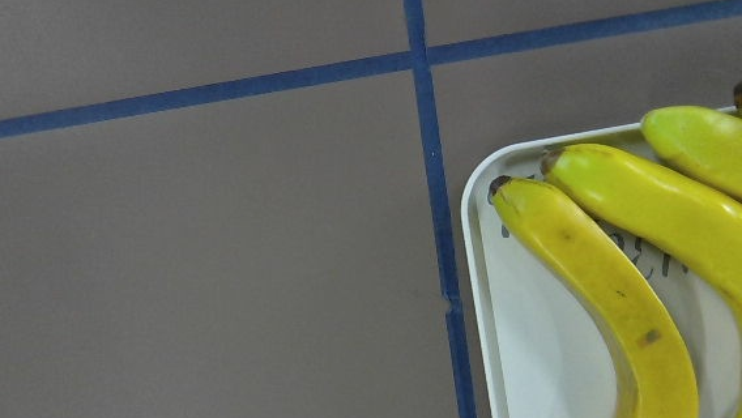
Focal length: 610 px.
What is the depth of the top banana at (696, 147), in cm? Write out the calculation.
Physical size ≈ 3.2 cm
Opposite edges: (685, 172), (714, 110)
Size in the image = √((714 - 685)² + (172 - 110)²) = 68 px
Distance from the camera = focal length · physical size / size in the image = 610 · 3.2 / 68 = 28.7 cm
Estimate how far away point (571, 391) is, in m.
0.342
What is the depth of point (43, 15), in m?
0.339
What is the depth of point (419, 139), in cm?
33.5
